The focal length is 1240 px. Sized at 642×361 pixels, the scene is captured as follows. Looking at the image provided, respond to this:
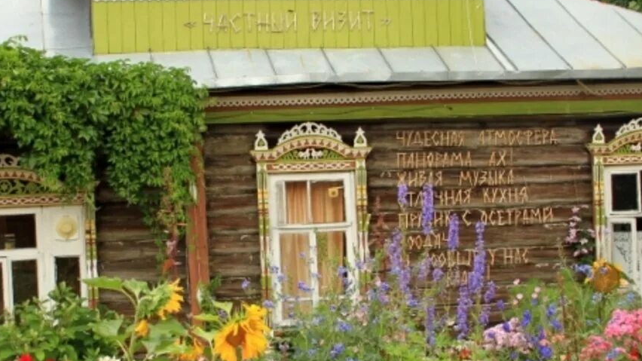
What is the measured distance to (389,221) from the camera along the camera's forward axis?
11.4 m

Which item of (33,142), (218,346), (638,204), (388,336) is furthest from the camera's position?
(638,204)

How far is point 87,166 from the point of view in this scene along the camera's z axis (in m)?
10.2

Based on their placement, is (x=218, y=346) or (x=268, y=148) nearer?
(x=218, y=346)

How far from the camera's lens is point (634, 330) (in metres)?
5.63

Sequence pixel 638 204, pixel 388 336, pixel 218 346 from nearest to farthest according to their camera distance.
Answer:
pixel 218 346 < pixel 388 336 < pixel 638 204

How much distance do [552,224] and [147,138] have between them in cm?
398

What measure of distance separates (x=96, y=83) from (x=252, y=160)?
1.66 metres

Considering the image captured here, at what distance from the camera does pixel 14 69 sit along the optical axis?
9941 millimetres

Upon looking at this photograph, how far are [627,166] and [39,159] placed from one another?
5.52 m

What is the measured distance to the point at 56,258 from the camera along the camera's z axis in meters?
10.7

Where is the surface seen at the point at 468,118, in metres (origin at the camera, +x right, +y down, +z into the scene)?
(1.36, -0.57, 11.62)

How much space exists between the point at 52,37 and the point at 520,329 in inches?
264

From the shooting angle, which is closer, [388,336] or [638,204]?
[388,336]

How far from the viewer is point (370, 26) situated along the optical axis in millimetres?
11785

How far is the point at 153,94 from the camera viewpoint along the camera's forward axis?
10.3 meters

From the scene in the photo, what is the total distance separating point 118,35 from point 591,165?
4.57 m

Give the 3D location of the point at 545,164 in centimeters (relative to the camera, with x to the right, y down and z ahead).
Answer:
(208, -14, 1176)

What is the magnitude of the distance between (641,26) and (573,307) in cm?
687

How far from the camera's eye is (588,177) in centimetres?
1185

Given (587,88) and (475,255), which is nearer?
(475,255)

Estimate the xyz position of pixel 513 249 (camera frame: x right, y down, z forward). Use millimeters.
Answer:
(1788, 643, 11696)

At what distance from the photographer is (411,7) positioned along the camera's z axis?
39.0 ft
